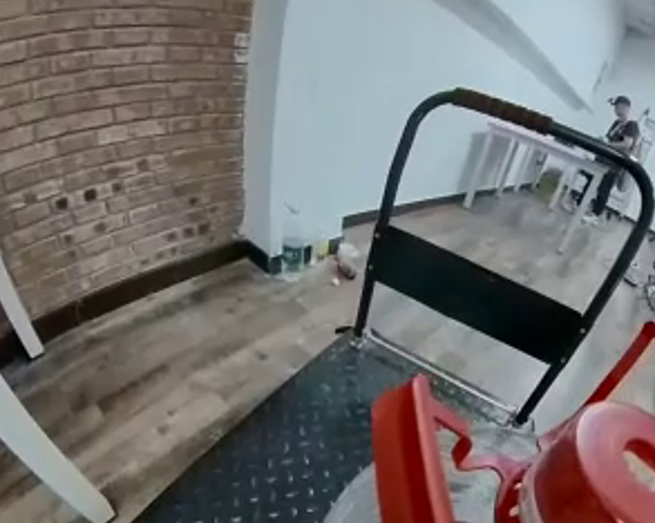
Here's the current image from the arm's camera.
Q: Along the camera's optical axis, how much farther is the spot at pixel [403, 121] than the spot at pixel [240, 515], in centimetres?
A: 144.2 centimetres
Q: Along the camera's optical axis, how much farther is the spot at pixel [233, 403] than the cart deck near [249, 470], in centimetres?
A: 33.8 centimetres
Q: Along the camera's optical axis, how much farther is the spot at pixel [428, 162] than the spot at pixel [137, 365], in centimetres?
A: 126.5 centimetres
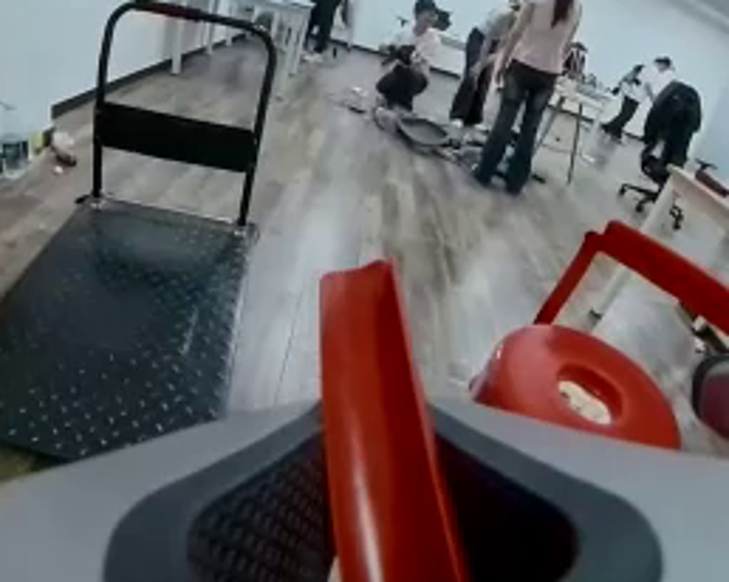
Q: Along the camera's optical axis, how much farther is the spot at pixel [244, 15] than the spot at pixel [57, 148], in centimetres?
A: 253.6 centimetres
Q: Along the camera's optical axis, how much farther is the spot at pixel [699, 105] than the spot at pixel [478, 272], in centimetres?
A: 75.8 centimetres
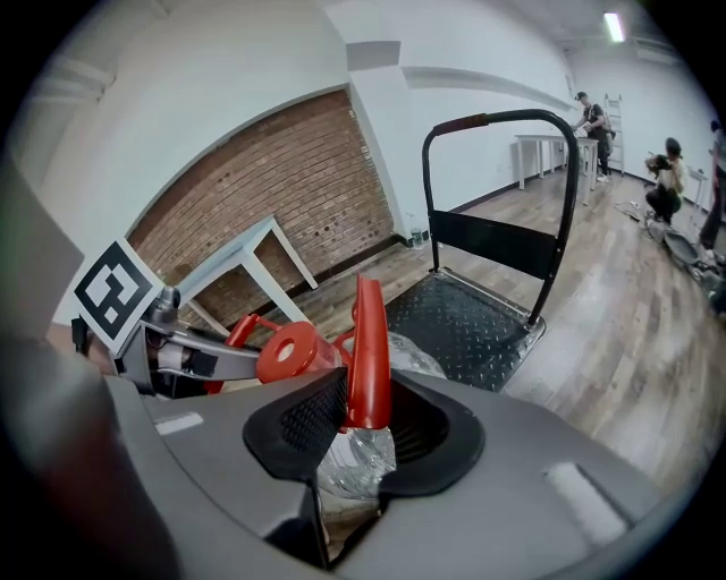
Q: Along the camera's optical axis, how much farther is the spot at pixel [369, 250] than the white table near [246, 249], in centimetres?
A: 99.4 centimetres
